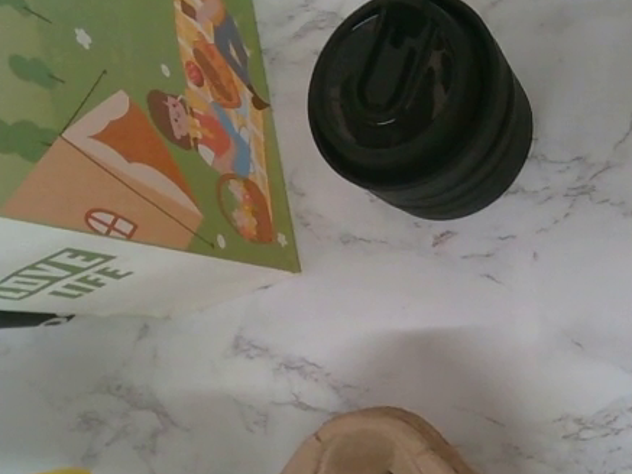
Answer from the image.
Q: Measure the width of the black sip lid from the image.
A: Approximately 86 millimetres.
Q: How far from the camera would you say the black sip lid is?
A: Approximately 236 millimetres.
